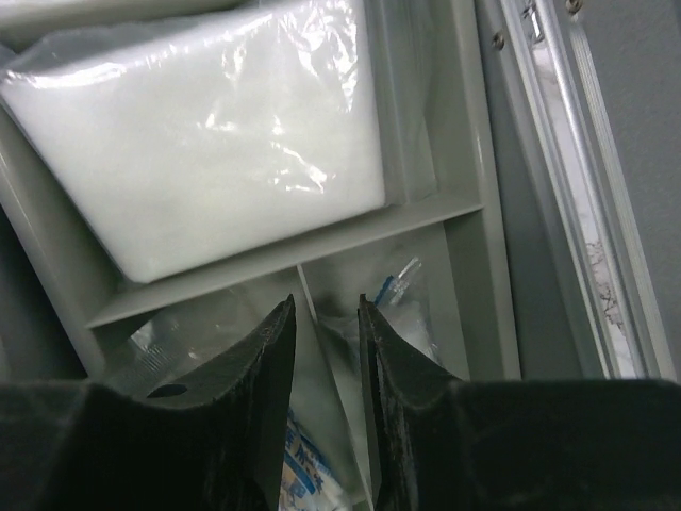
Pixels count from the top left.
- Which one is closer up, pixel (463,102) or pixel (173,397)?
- Pixel (173,397)
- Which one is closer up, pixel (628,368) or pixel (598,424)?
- Pixel (598,424)
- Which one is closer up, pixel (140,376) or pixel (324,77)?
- Pixel (324,77)
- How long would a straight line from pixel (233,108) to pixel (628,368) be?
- 13.3 cm
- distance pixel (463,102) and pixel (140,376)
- 14.1 cm
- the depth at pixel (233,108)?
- 11.8 cm
